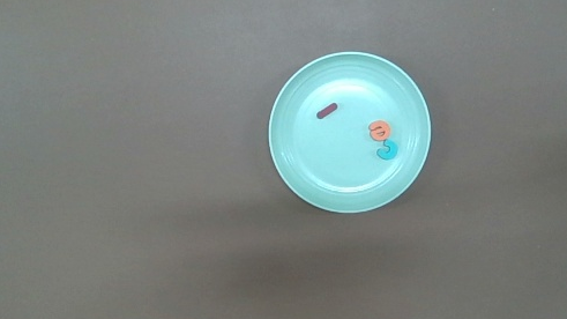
Q1. Ignore everything else; how wide is the green plate?
A1. About 19.6 centimeters.

